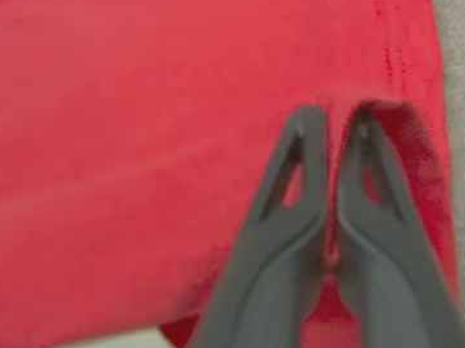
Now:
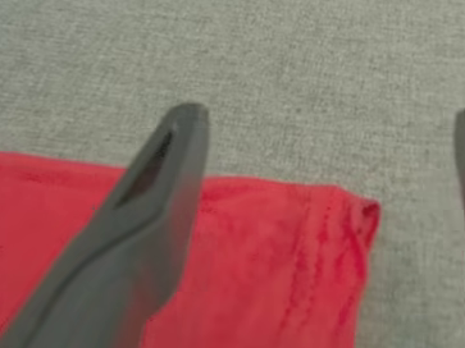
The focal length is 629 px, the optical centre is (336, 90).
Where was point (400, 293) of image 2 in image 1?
out of view
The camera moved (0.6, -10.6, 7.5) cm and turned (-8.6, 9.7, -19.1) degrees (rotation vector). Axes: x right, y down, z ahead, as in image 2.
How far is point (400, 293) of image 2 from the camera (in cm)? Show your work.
Same point in image 1: out of view, so can't triangulate
Estimated depth ≈ 14.0 cm
